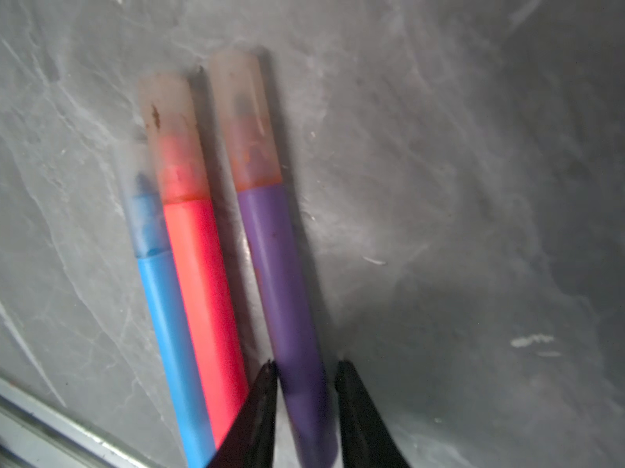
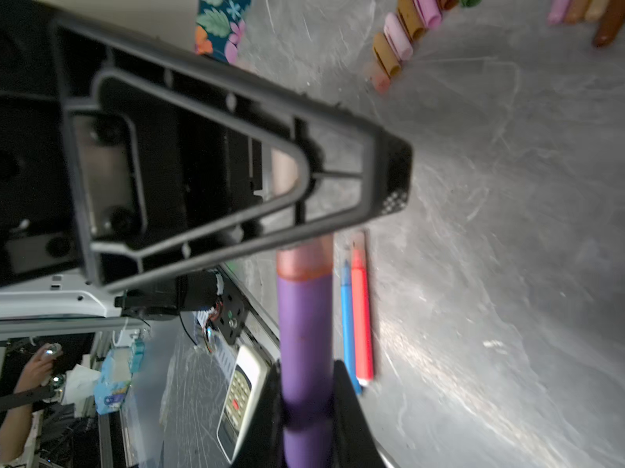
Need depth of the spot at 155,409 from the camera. 58.6 cm from the camera.
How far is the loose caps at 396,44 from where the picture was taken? Looks like 26.9 cm.
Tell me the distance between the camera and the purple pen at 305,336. Looks like 6.6 cm.
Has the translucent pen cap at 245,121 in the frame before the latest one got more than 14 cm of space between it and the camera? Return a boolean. False
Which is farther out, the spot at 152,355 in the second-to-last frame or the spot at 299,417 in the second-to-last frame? That would be the spot at 152,355 in the second-to-last frame.
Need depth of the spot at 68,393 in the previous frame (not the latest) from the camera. That's 12.5 cm.
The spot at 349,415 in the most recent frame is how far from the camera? It's roughly 6.3 cm from the lens.
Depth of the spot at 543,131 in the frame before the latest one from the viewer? 7.3 cm or so.
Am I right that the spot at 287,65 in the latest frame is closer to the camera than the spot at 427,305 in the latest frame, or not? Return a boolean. False
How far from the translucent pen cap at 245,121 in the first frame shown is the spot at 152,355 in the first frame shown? About 10.1 cm, straight-line.
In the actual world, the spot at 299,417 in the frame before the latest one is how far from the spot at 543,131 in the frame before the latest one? 10.9 cm or so.
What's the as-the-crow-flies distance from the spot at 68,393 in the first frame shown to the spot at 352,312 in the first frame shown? ~14.3 cm
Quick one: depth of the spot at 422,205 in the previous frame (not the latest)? The spot at 422,205 in the previous frame (not the latest) sits about 8.2 cm away.
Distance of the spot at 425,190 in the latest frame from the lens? That's 24.2 cm.
